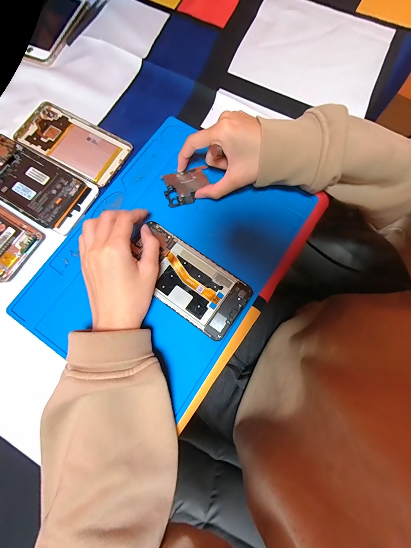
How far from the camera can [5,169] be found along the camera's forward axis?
0.309 meters

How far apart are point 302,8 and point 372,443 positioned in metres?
0.584

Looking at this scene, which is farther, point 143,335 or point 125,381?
point 143,335

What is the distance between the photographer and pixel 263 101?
1.115 feet

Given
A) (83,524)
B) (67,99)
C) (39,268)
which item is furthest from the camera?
(67,99)

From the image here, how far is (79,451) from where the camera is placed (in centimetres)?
19.8

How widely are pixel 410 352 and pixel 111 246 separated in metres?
0.316

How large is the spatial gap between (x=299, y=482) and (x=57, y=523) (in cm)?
21.0

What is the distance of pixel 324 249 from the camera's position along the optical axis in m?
0.530

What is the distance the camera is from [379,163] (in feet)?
0.867

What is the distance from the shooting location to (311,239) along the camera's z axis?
1.784 feet

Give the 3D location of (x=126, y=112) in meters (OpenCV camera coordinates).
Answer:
(-0.112, -0.230, 0.343)

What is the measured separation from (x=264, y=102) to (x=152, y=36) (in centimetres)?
20.6

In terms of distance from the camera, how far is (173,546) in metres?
0.209

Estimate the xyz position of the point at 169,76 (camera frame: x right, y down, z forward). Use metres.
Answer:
(-0.052, -0.286, 0.350)

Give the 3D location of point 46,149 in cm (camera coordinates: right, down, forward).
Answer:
(-21.3, -16.8, 32.6)

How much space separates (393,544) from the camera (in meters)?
0.166

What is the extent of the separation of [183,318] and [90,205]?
18.5 cm

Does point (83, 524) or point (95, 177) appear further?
point (95, 177)

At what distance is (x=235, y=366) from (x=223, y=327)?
24.9cm

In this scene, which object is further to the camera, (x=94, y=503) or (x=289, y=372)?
(x=289, y=372)

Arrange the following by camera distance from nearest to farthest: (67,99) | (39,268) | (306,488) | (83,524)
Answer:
(83,524), (306,488), (39,268), (67,99)

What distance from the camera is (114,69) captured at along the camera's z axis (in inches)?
13.96
